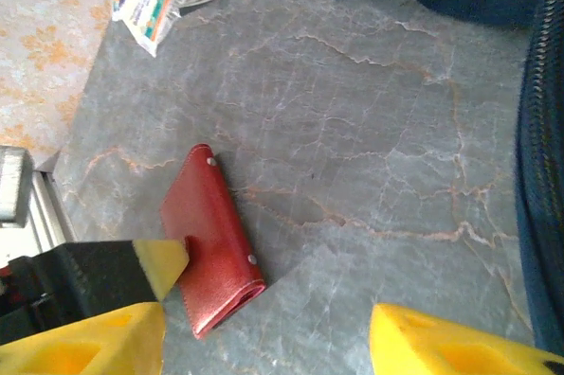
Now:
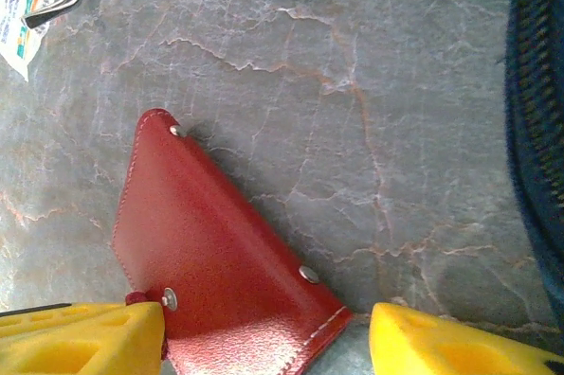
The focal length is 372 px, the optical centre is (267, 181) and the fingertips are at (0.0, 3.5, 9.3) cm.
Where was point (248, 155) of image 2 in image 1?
[359, 124]
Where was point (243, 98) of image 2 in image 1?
[358, 83]
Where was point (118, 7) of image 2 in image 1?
[251, 6]
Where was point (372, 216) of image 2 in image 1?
[452, 168]
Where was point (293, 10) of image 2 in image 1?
[407, 24]
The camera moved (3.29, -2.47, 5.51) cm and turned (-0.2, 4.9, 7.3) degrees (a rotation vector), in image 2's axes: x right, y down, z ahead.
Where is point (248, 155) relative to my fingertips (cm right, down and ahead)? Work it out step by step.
Match in image 1: (359, 124)
Lens distortion: small
Corrected for the turn = (359, 124) rotated by (0.2, -4.9, -7.3) degrees = (318, 115)
Disparity in x = 318 - 248 = 70 px
Pixels from centre = 318 - 267 = 51 px
Depth = (focal length × move right - pixels from centre × move ahead) / disparity = (372 × 3.29 - 51 × 5.51) / 70 = (1223.88 - 281.01) / 70 = 942.87 / 70 = 13.5 cm
Right of the camera = (x - centre x) × depth / focal length = (248 - 267) × 13.5 / 372 = -0.7 cm
Down from the camera = (y - centre y) × depth / focal length = (155 - 181) × 13.5 / 372 = -0.9 cm
From the fingertips = (right, down, depth) - fingertips = (-0.7, -0.9, 13.5) - (0.0, 3.5, 9.3) = (-0.7, -4.4, 4.2) cm
Would the fingertips close on that exact spot? no
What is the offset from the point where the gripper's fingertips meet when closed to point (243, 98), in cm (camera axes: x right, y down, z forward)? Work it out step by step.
Match in image 1: (358, 83)
Lens distortion: small
Corrected for the turn = (358, 83) rotated by (0.2, -4.9, -7.3) degrees = (312, 75)
Disparity in x = 312 - 243 = 69 px
Pixels from centre = 312 - 267 = 45 px
Depth = (focal length × move right - pixels from centre × move ahead) / disparity = (372 × 3.29 - 45 × 5.51) / 69 = (1223.88 - 247.95) / 69 = 975.93 / 69 = 14.1 cm
Right of the camera = (x - centre x) × depth / focal length = (243 - 267) × 14.1 / 372 = -0.9 cm
Down from the camera = (y - centre y) × depth / focal length = (98 - 181) × 14.1 / 372 = -3.1 cm
From the fingertips = (right, down, depth) - fingertips = (-0.9, -3.1, 14.1) - (0.0, 3.5, 9.3) = (-0.9, -6.6, 4.8) cm
Would the fingertips close on that exact spot? no
